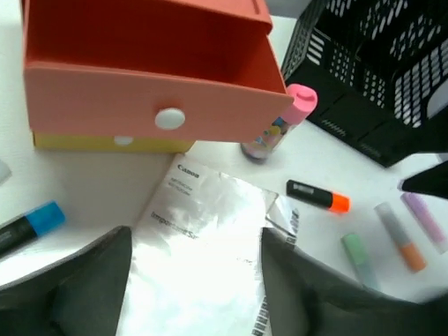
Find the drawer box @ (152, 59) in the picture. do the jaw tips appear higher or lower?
lower

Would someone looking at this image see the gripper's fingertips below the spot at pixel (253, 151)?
yes

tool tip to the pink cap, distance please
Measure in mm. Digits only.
323

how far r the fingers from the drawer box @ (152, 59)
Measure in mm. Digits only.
214

